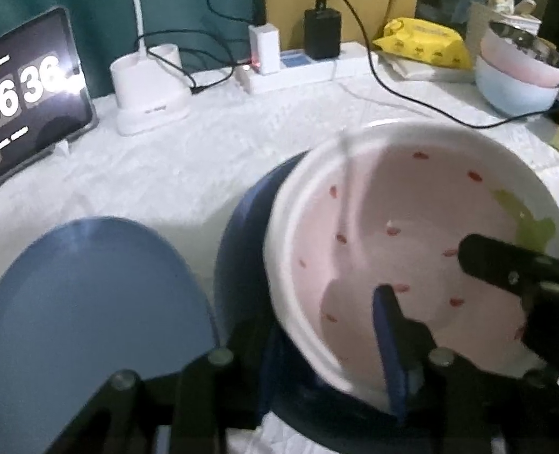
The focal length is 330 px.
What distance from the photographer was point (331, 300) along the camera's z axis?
0.460 ft

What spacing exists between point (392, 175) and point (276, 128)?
219 mm

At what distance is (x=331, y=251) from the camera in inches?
5.76

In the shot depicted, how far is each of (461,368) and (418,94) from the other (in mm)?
398

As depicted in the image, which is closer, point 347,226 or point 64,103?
point 347,226

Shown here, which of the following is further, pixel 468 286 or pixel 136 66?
pixel 136 66

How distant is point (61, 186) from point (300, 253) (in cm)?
31.4

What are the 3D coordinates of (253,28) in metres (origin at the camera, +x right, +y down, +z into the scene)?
(-0.038, -0.237, 0.348)

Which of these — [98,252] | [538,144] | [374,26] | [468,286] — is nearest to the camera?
[468,286]

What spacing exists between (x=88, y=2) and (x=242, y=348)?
0.472 meters

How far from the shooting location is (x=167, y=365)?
17.7 centimetres

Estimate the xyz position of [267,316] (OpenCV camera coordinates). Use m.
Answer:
(-0.004, 0.027, 0.098)

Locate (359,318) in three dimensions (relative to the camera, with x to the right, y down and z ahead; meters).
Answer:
(0.035, 0.041, 0.139)

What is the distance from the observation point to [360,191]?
0.476ft

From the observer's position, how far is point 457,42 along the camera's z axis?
0.365 meters

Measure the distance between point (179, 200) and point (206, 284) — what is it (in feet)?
0.296

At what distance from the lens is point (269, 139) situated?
0.329m

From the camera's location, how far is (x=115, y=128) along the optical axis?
1.209 feet

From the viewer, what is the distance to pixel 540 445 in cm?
4.0

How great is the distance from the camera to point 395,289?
148 mm

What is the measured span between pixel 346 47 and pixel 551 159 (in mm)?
323

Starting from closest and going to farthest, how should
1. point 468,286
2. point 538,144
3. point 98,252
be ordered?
point 468,286 < point 98,252 < point 538,144

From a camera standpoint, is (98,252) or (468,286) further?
(98,252)
